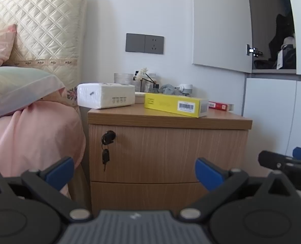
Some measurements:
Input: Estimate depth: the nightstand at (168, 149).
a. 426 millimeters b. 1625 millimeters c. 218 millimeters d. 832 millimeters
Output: a
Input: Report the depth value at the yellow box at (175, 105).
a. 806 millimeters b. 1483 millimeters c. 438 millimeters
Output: c
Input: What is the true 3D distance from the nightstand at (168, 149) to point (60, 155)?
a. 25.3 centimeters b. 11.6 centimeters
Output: a
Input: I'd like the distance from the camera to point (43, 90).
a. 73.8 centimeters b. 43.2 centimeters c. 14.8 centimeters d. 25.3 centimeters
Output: b
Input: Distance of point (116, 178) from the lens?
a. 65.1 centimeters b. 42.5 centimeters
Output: b
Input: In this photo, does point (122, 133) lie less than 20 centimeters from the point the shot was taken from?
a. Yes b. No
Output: b
